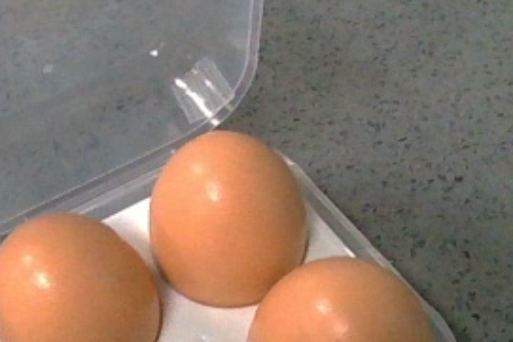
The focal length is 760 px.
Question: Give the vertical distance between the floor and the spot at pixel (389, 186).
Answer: The spot at pixel (389, 186) is 0.0 inches above the floor.

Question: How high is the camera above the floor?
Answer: The lens's height over the floor is 7.9 inches.

